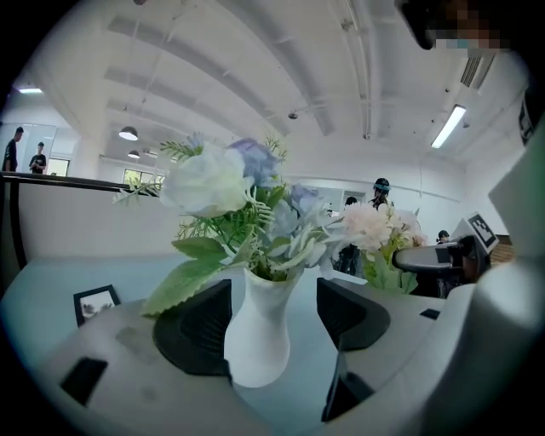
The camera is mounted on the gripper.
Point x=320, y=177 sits 3.7 m from the camera.
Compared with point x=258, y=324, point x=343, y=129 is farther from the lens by 2.9 m.
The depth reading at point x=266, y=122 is 3.4 m.
